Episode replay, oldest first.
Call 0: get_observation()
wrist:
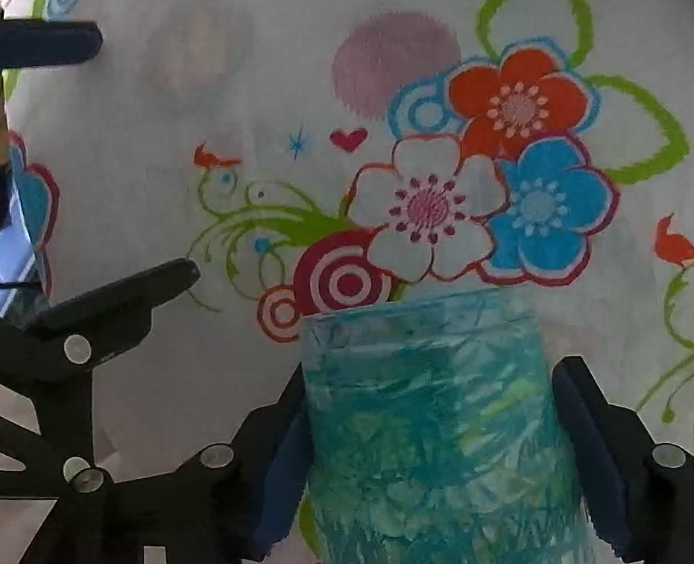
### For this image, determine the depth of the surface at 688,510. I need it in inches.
2.0 inches

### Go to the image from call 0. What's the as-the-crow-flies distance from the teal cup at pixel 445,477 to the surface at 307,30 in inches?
5.0 inches

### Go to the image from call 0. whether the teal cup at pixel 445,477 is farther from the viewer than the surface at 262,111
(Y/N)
N

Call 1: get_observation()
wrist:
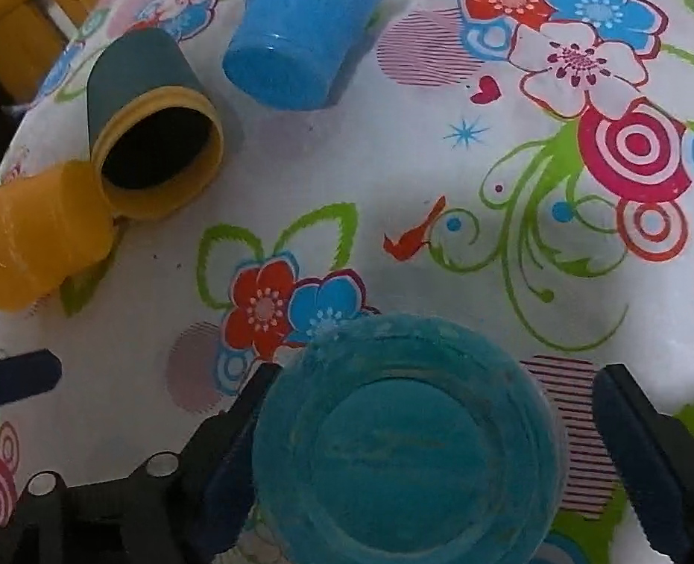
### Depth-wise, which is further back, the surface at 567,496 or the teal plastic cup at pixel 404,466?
The surface at 567,496

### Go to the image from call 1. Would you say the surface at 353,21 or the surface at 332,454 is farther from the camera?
The surface at 353,21

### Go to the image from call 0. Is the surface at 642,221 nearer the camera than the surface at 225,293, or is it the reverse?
The surface at 642,221

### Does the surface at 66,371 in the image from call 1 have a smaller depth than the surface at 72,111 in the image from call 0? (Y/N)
N

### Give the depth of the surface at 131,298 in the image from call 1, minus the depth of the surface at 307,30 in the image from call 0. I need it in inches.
3.2 inches

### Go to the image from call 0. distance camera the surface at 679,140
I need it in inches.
4.1 inches

